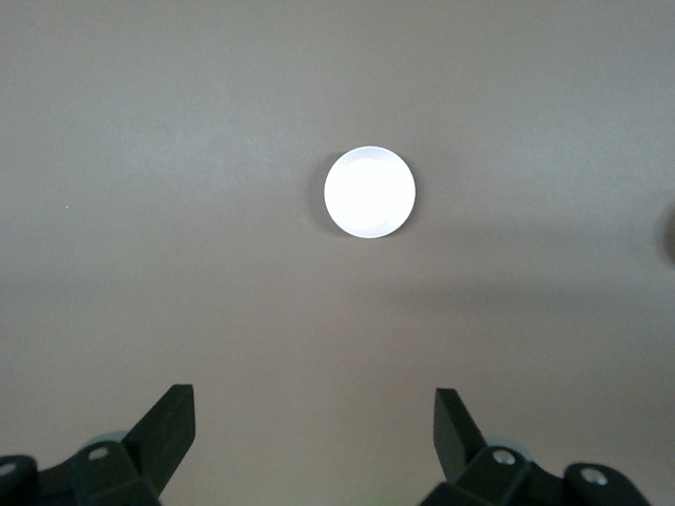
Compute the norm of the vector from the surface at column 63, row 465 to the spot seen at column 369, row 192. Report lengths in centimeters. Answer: 50 centimeters
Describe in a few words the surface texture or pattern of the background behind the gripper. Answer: plain, smooth grey with a slight sheen
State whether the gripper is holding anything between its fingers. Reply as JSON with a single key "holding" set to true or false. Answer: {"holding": false}
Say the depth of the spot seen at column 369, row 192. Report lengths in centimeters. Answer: 57 centimeters
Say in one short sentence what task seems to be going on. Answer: An open gripper seems to be positioned to reach for a round white object on a plain surface.
